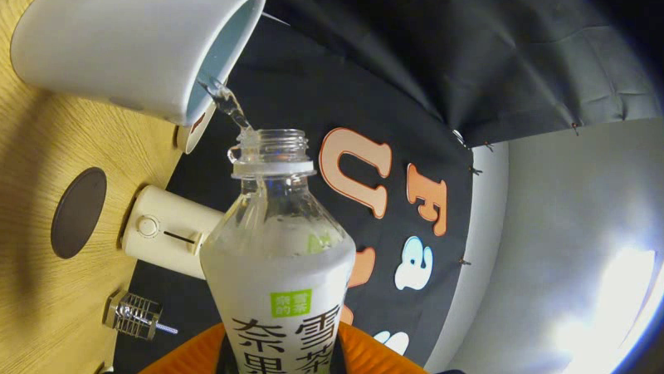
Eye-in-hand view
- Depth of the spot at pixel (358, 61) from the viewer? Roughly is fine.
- 0.97 m.
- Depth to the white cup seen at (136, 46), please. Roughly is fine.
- 0.04 m.
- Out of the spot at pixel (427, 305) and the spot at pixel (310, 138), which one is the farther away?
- The spot at pixel (427, 305).
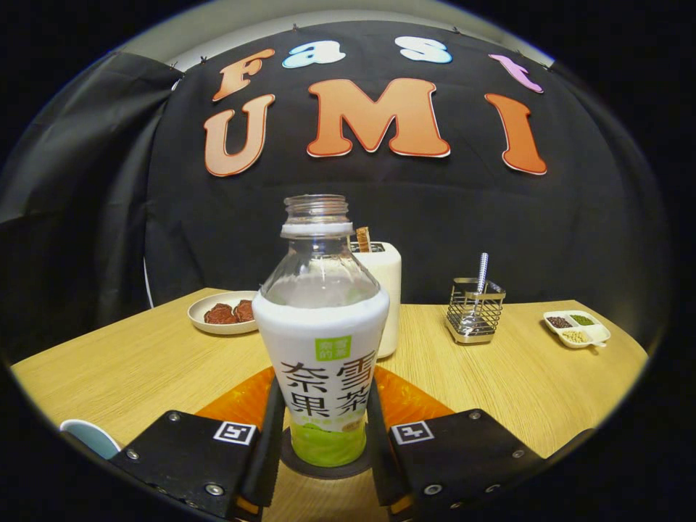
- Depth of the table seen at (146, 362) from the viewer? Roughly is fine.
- 0.23 m.
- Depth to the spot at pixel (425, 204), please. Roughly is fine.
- 0.48 m.
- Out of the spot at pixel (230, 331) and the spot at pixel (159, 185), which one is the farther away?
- The spot at pixel (159, 185).
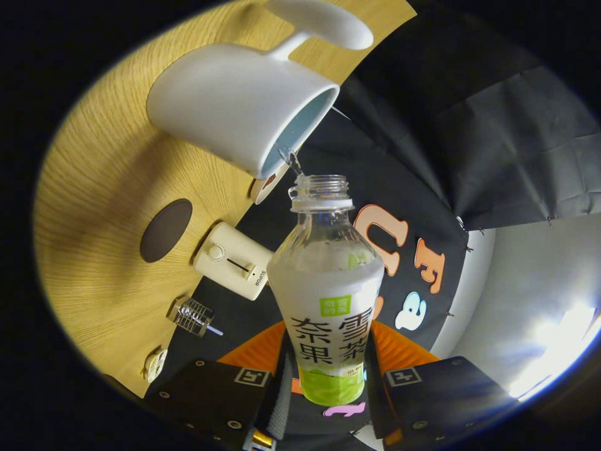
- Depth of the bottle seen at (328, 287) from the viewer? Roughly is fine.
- 0.08 m.
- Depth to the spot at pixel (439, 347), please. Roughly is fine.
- 0.95 m.
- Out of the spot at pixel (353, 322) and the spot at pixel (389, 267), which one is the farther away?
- The spot at pixel (389, 267).
